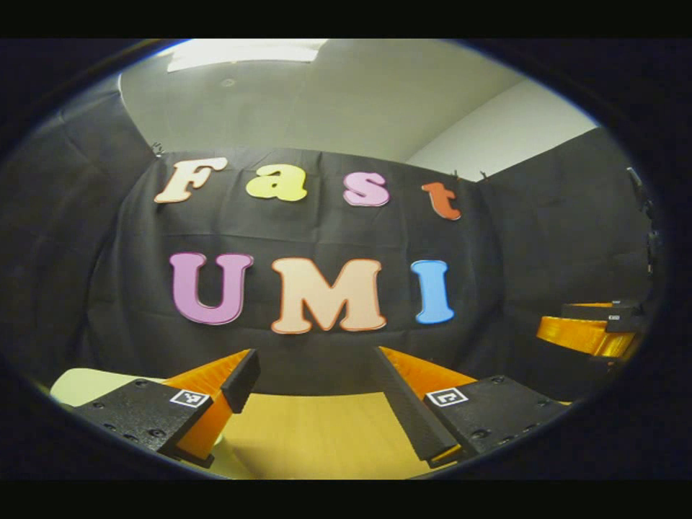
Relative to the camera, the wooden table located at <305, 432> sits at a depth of 0.457 m.
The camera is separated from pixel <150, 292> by 0.548 m.
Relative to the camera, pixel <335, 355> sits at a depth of 0.666 m.
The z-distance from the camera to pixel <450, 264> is 0.830 m.
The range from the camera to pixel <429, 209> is 0.924 m.
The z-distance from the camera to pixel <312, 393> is 0.647 m.
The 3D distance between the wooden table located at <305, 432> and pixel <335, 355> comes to 0.304 m.
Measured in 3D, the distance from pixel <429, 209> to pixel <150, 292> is 1.151 m.
